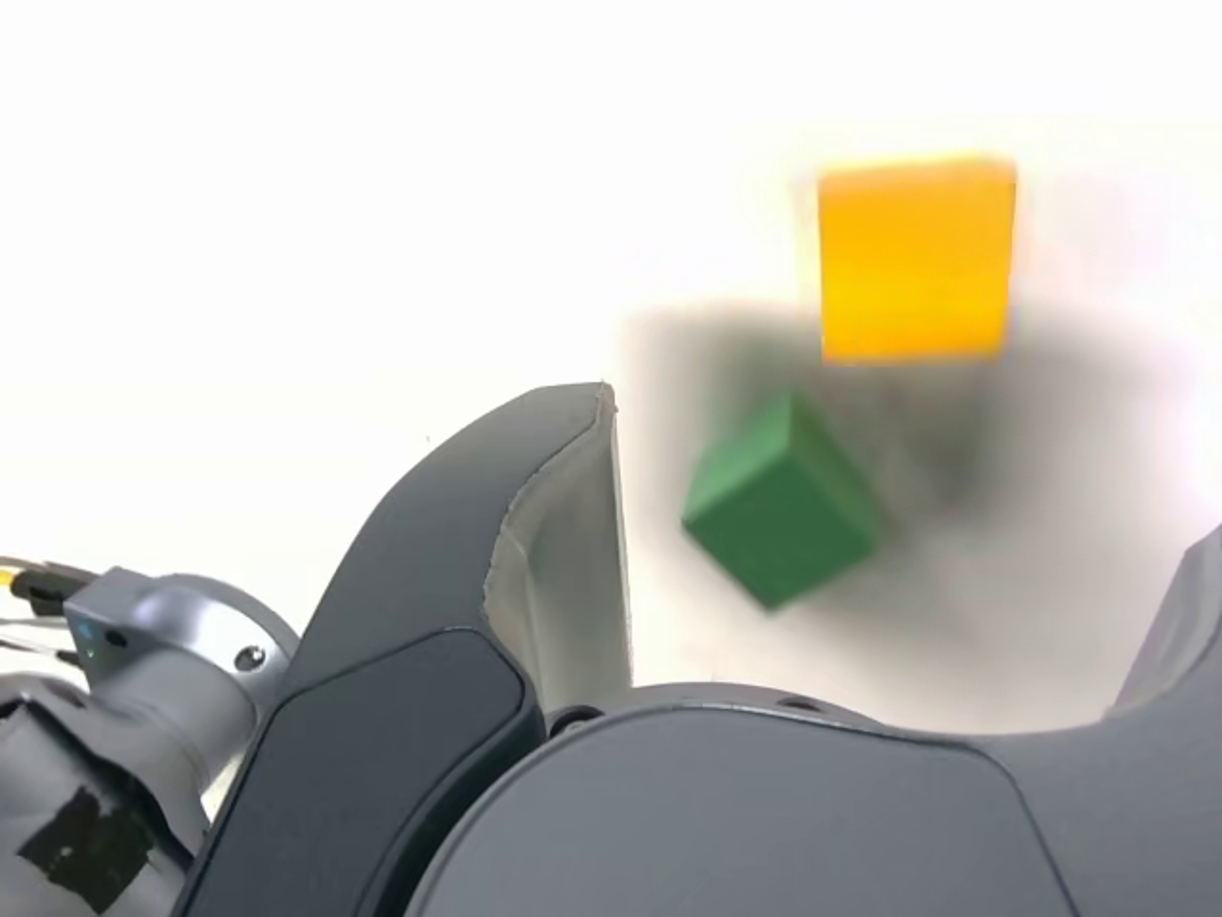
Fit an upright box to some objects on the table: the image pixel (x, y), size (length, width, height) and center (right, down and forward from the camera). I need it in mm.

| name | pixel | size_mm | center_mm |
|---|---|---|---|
| green cube | [778, 505] | [42, 40, 40] | [51, 10, 223] |

